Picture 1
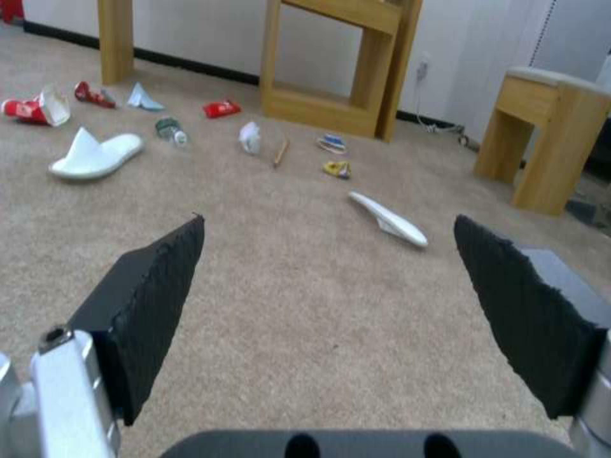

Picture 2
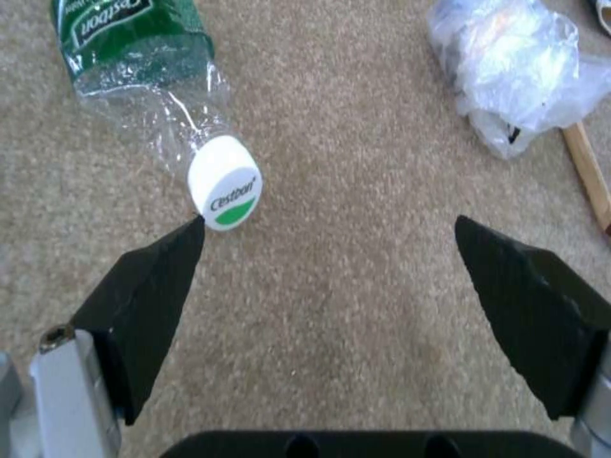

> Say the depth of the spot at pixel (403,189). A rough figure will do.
8 in
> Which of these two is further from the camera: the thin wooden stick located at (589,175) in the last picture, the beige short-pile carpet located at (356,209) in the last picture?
The thin wooden stick
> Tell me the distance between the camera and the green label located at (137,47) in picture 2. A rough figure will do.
6 in
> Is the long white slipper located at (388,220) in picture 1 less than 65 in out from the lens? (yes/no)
Yes
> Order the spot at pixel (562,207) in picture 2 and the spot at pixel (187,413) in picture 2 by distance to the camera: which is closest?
The spot at pixel (187,413) in picture 2
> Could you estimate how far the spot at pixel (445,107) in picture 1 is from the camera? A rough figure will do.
93 in
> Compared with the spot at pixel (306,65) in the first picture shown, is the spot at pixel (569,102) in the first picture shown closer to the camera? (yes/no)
Yes
